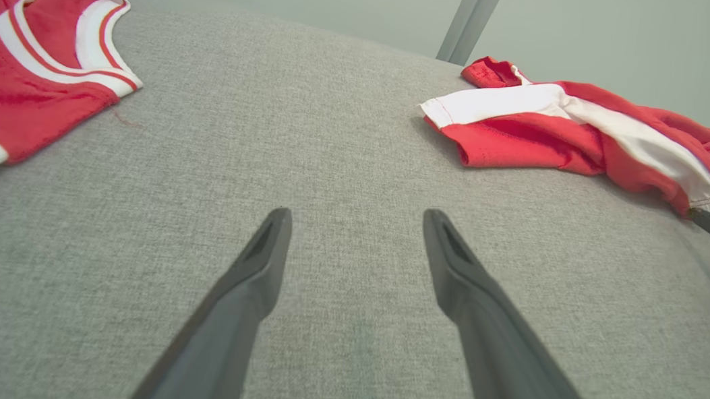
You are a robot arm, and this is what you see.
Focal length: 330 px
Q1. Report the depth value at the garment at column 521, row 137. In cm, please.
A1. Roughly 25.4 cm.

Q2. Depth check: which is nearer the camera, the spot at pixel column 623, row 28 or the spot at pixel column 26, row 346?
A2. The spot at pixel column 26, row 346.

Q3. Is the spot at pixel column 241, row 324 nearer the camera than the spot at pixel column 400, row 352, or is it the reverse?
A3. The spot at pixel column 241, row 324.

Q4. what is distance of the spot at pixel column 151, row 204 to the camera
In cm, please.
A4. Roughly 14.9 cm.

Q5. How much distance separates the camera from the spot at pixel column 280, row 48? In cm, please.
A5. Roughly 28.7 cm.

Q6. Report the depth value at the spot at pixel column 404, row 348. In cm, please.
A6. Roughly 14.1 cm.

